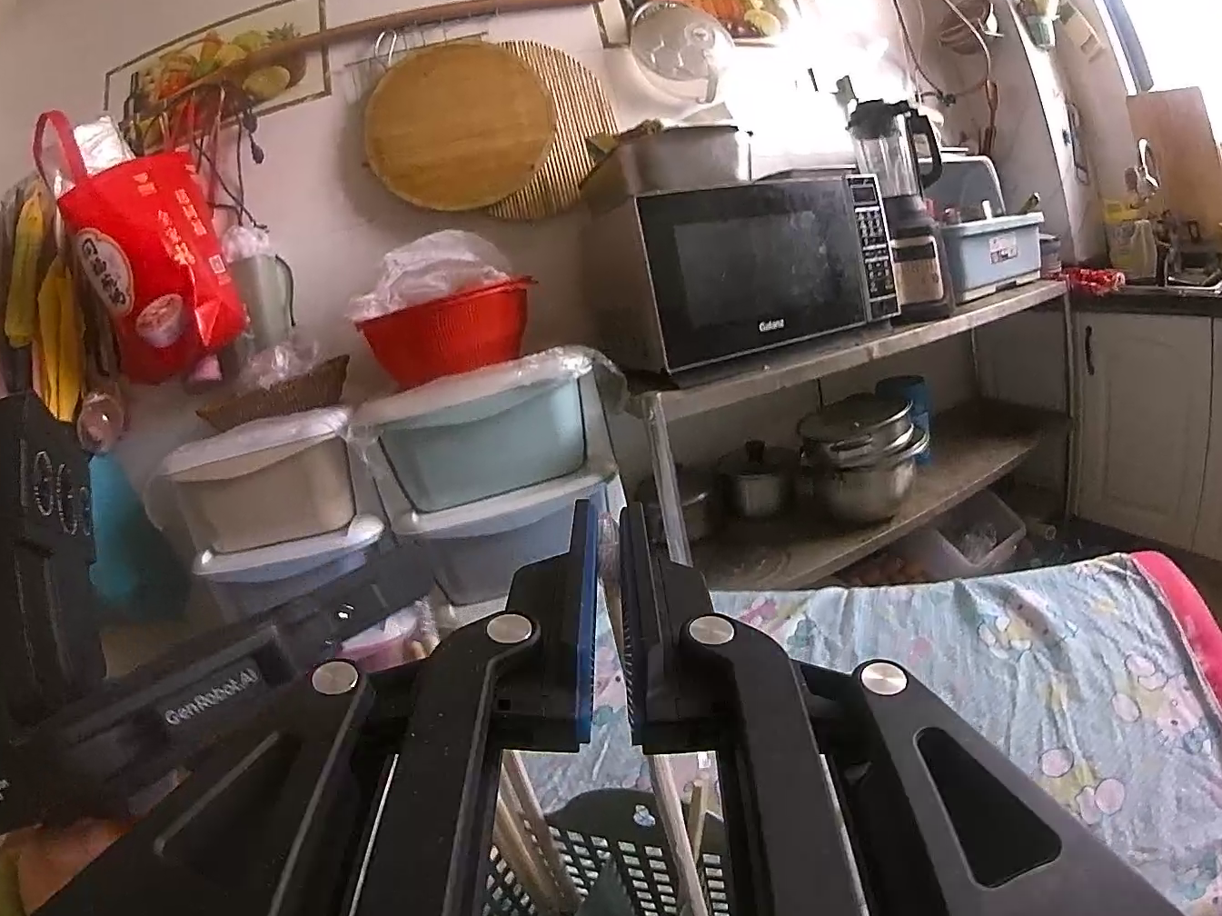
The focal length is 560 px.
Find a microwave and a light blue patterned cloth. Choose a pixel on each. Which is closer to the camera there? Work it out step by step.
Microwave: pixel (694, 278), depth ≈ 78.1 cm
Light blue patterned cloth: pixel (1018, 668), depth ≈ 34.0 cm
Depths: 34.0 < 78.1
Closer to the camera: light blue patterned cloth
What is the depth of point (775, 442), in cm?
118.9
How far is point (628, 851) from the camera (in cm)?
21.4
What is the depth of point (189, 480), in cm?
63.5
